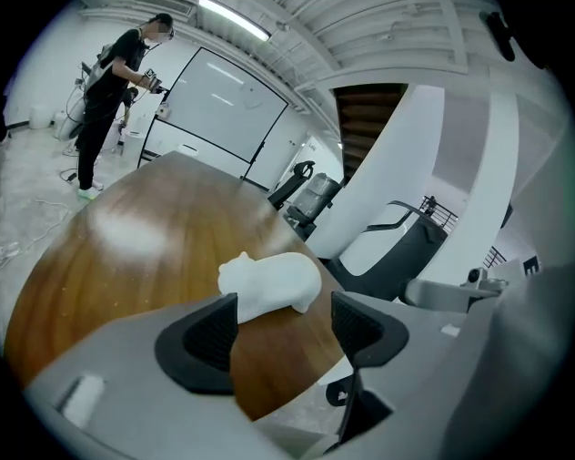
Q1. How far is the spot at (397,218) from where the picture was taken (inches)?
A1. 39.9

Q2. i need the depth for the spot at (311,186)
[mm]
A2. 2529

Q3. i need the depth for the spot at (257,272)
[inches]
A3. 7.2

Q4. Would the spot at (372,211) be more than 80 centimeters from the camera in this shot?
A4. yes

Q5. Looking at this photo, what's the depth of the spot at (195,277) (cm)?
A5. 16.8

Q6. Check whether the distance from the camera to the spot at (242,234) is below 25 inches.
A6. yes

